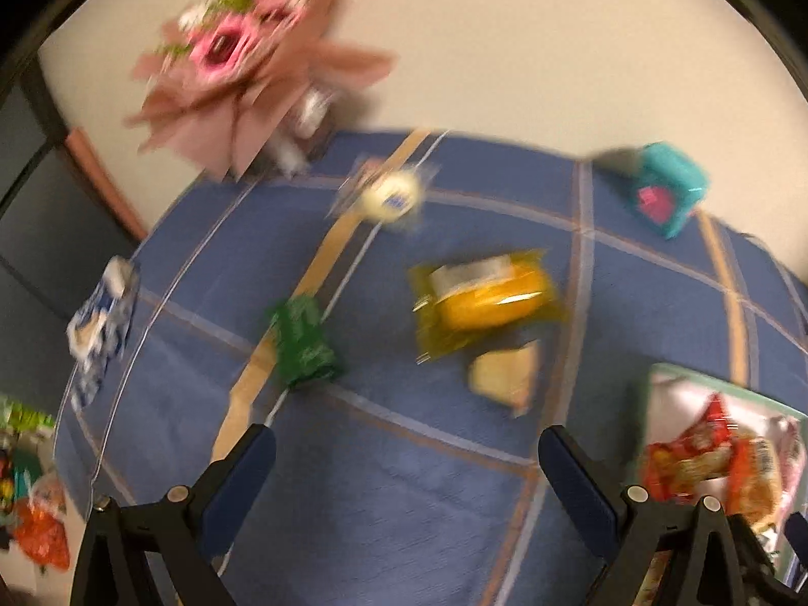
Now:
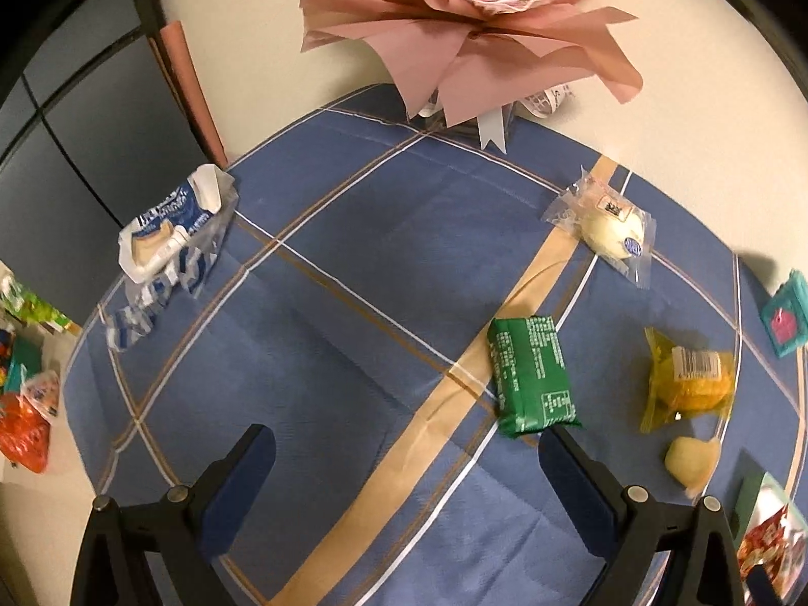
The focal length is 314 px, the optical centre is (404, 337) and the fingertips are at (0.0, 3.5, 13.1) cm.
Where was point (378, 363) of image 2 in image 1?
[212, 365]
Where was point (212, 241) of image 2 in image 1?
[123, 315]
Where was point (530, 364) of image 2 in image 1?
[290, 333]
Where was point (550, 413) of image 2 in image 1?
[307, 363]
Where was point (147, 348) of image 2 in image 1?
[99, 404]
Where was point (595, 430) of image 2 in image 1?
[374, 371]
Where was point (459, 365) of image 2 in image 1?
[257, 350]
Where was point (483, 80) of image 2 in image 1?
[253, 131]
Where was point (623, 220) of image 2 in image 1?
[382, 183]
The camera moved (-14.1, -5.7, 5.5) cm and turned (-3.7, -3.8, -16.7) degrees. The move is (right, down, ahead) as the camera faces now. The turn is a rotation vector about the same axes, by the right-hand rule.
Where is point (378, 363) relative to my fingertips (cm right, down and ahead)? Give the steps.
Same point in image 1: (212, 365)
Lens distortion: too large to triangulate
Depth by eye ~ 20.8 cm
Right of the camera = (x - centre x) * depth / focal length = (378 - 404) * 20.8 / 314 = -1.7 cm
Down from the camera = (y - centre y) * depth / focal length = (363 - 337) * 20.8 / 314 = 1.7 cm
Offset = (right, down, depth) - fingertips = (-1.7, 1.7, 20.8) - (0.0, 3.5, 13.1) = (-1.7, -1.8, 7.7) cm
Would the fingertips close on that exact spot? no
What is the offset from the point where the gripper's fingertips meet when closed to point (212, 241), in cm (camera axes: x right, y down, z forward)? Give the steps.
Same point in image 1: (123, 315)
Lens distortion: too large to triangulate
Depth by eye ~ 25.2 cm
Right of the camera ~ -18.6 cm
Down from the camera ~ -9.3 cm
Offset = (right, down, depth) - fingertips = (-18.6, -9.3, 25.2) - (0.0, 3.5, 13.1) = (-18.6, -12.8, 12.1) cm
Would the fingertips close on that exact spot? no
